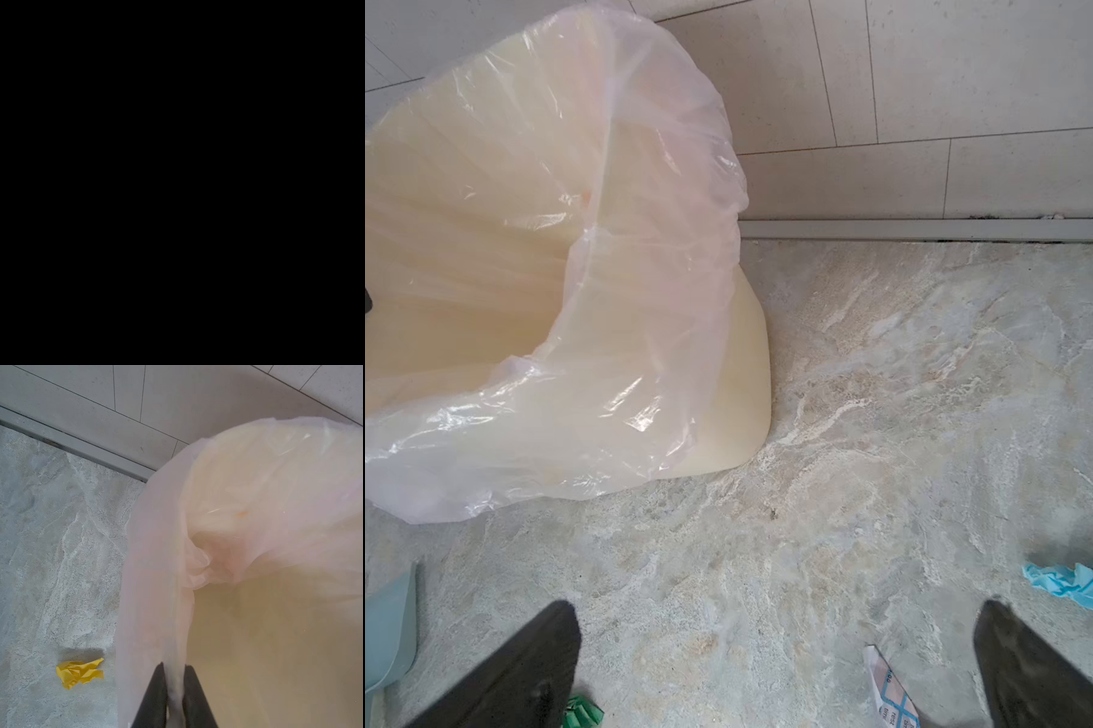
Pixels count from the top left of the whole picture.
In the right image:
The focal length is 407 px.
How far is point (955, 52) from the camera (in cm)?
28.4
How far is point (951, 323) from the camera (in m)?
0.37
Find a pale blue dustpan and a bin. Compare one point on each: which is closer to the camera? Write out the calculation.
Pale blue dustpan: at (372, 643), depth ≈ 49.7 cm
Bin: at (456, 252), depth ≈ 32.9 cm
Depths: 32.9 < 49.7
Answer: bin
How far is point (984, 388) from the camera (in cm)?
34.6
